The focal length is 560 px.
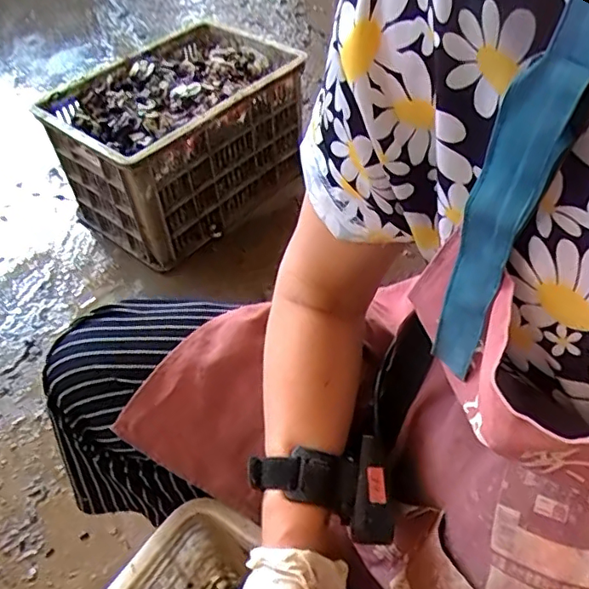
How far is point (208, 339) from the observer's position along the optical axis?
1.592 ft

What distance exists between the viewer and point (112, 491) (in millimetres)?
565

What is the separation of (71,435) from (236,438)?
0.155 metres

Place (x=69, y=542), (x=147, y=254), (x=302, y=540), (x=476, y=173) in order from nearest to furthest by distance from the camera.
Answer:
(x=476, y=173) → (x=302, y=540) → (x=69, y=542) → (x=147, y=254)

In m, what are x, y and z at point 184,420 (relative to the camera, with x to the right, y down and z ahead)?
(-0.092, 0.105, 0.466)

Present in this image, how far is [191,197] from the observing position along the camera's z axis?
1110mm

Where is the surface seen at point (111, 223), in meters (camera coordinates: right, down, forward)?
(-0.387, -0.151, 1.186)

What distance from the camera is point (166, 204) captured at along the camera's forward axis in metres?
1.072

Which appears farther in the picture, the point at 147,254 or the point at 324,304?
the point at 147,254

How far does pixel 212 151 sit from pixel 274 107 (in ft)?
0.620

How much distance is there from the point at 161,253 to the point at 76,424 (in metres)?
0.660

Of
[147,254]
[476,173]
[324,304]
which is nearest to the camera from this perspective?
[476,173]

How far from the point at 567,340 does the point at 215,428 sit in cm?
30.3

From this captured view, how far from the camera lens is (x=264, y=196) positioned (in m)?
1.270

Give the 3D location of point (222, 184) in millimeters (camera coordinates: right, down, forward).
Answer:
(-150, -231, 1169)

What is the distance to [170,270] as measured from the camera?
1.149 meters

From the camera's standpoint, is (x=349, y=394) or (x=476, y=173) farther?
(x=349, y=394)

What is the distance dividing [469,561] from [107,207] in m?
1.006

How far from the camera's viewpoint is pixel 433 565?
0.388 m

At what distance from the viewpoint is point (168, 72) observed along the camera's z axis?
3.963 ft

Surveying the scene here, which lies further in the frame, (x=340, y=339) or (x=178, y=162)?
(x=178, y=162)

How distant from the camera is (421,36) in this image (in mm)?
246

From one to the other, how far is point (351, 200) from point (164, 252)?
0.846m
